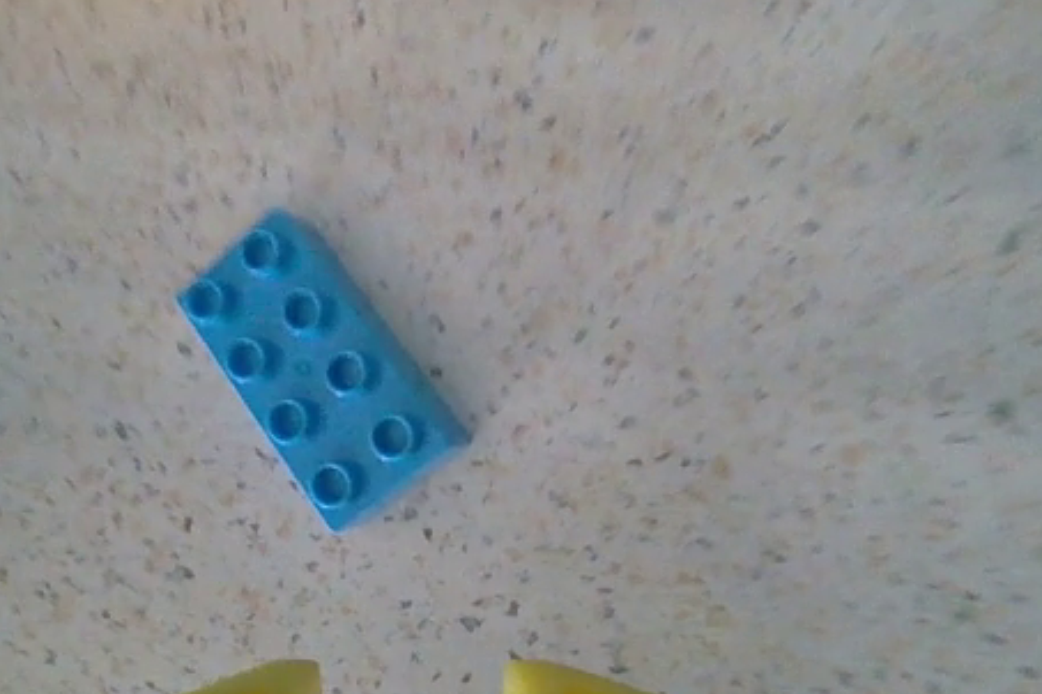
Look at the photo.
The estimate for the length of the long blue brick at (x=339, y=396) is 6.2 centimeters.
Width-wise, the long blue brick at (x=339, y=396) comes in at 3.4 centimeters.
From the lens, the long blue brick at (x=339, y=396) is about 18.3 centimeters away.
